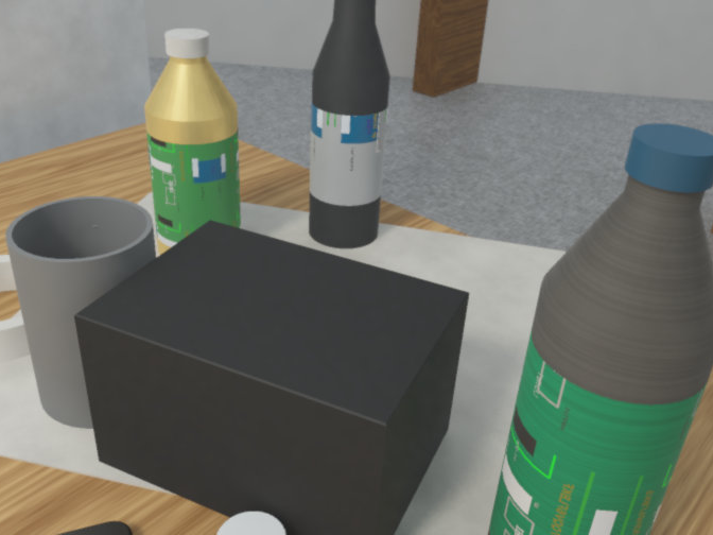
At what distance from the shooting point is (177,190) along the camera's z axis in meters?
0.552

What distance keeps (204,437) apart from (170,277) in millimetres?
86

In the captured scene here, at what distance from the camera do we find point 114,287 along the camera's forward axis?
0.390 metres

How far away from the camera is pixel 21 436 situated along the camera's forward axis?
1.382 ft

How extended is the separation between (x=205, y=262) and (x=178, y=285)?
0.025m

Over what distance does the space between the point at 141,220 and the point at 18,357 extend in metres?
0.136

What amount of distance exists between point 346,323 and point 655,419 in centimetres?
14.7

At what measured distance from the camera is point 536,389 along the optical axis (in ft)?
0.981

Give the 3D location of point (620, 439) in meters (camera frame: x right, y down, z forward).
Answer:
(0.099, 0.065, 0.281)

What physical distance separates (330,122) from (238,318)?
9.87 inches

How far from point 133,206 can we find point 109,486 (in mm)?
154

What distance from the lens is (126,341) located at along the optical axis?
13.78 inches

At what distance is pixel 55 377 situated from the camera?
1.355 feet

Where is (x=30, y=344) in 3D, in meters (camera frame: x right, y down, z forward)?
(-0.180, 0.043, 0.416)

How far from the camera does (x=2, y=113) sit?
78.4 cm

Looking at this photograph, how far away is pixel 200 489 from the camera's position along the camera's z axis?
380 mm

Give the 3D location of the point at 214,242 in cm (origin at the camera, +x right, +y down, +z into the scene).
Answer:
(-8.0, -1.4, 42.4)

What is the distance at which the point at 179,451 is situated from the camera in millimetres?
372
